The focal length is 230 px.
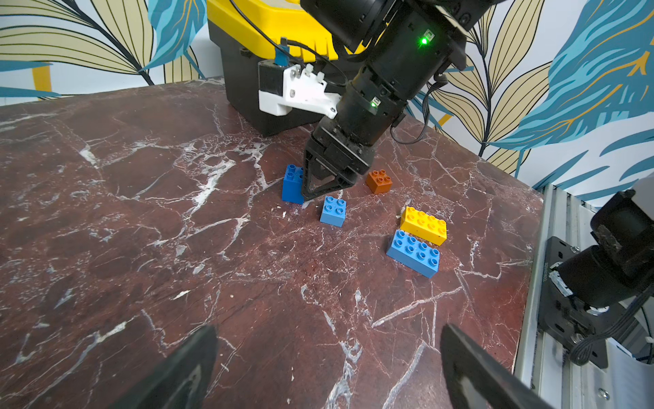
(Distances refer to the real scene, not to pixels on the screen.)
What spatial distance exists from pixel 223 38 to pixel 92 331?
395 millimetres

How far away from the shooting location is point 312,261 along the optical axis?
283mm

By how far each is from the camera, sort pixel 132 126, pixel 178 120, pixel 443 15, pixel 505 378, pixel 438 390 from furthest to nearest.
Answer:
pixel 178 120 > pixel 132 126 > pixel 438 390 > pixel 443 15 > pixel 505 378

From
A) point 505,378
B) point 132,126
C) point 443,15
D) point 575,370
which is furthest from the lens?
point 132,126

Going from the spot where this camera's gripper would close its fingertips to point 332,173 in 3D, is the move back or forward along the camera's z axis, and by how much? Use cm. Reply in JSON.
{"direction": "forward", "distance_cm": 15.0}

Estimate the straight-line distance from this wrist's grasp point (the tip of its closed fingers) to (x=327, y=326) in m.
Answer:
0.16

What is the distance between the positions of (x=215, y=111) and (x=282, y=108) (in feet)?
0.85

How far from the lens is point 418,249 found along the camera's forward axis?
1.011 ft

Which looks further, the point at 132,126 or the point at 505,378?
the point at 132,126

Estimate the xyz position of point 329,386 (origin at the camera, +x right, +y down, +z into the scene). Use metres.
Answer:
(0.003, 0.155, 0.207)

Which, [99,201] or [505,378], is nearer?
[505,378]

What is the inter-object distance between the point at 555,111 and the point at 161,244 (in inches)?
29.81

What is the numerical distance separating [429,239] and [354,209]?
0.393 feet

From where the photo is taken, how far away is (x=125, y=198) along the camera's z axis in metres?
0.28

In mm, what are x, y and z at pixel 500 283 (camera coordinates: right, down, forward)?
(248, 108, 325)

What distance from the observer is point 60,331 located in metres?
0.19

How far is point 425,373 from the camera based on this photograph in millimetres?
230

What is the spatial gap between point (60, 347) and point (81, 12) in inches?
18.37

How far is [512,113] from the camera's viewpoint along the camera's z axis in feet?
1.79

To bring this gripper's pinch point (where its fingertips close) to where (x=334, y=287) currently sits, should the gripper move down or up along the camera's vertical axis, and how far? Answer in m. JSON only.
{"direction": "down", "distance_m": 0.042}

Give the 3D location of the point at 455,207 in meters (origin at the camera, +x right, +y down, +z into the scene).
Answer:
(0.235, 0.009, 0.416)

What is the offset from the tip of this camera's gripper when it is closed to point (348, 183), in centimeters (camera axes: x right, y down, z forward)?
(2.5, -7.0, 16.1)

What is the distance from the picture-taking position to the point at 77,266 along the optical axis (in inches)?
8.83

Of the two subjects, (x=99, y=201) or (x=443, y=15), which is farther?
(x=99, y=201)

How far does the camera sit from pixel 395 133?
0.55 metres

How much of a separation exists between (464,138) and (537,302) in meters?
0.45

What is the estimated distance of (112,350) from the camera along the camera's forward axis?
7.49 inches
